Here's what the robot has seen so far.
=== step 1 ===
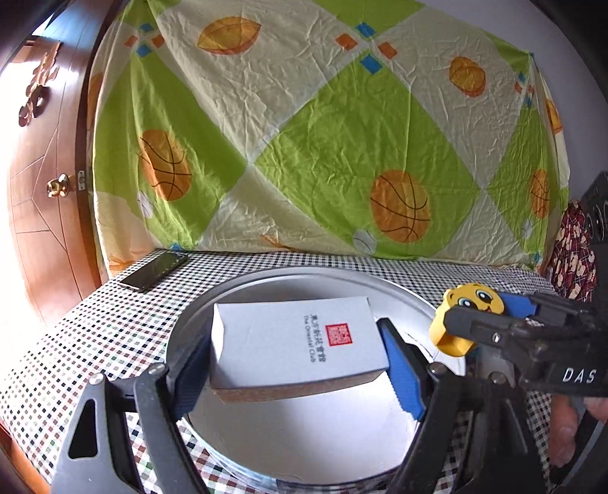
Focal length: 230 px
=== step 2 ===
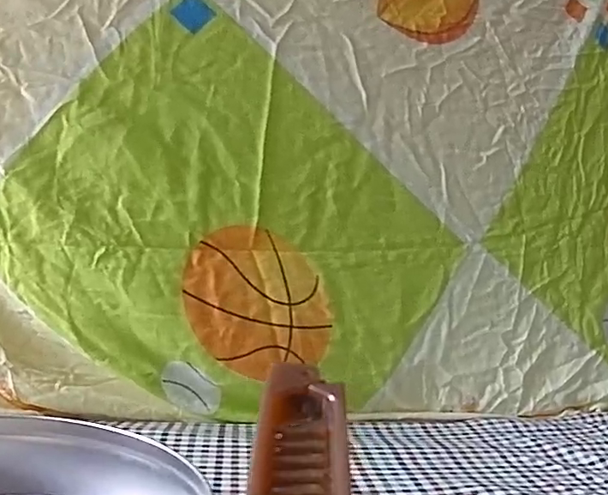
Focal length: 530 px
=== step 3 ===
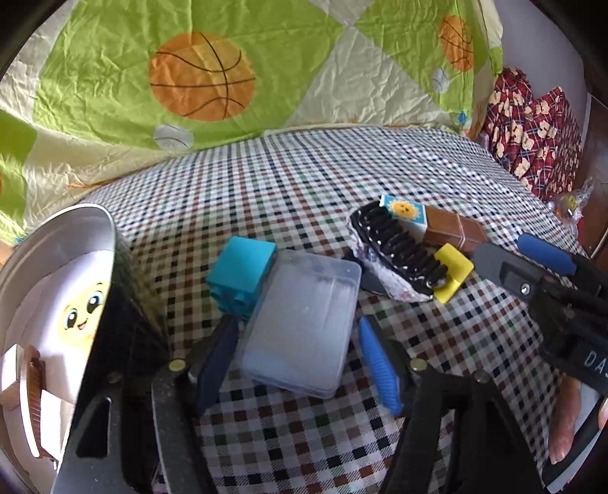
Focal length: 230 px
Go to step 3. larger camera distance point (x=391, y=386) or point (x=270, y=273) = point (x=270, y=273)
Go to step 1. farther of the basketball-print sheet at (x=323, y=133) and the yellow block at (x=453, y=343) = basketball-print sheet
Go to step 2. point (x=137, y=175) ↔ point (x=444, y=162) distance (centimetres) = 32.6
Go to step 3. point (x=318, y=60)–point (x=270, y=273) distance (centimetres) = 35.5
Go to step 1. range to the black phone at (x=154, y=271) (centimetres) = 39.4
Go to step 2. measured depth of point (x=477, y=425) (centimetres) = 56.0
